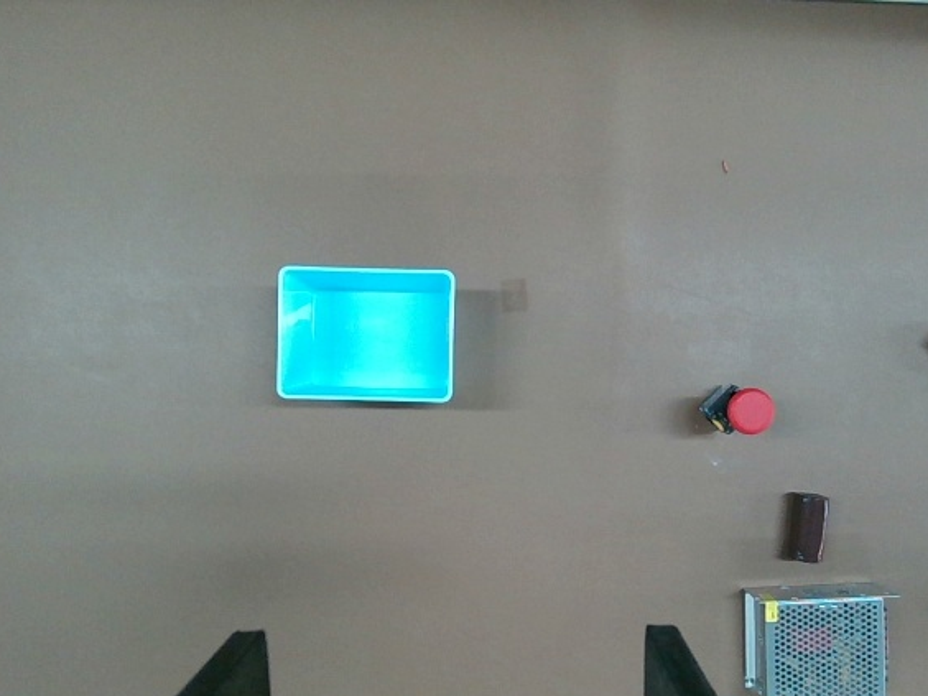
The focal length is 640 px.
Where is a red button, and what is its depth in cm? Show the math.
Position in the image: (752, 410)
Opposite edges: (728, 411), (774, 411)
Apparent size = 774 − 728 = 46 px
Real size ≈ 3.8 cm
Distance = focal length × real size ÷ apparent size = 640 × 3.8 ÷ 46 = 52.9 cm
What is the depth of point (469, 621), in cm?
60.2
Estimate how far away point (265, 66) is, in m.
0.580
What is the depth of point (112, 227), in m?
0.584
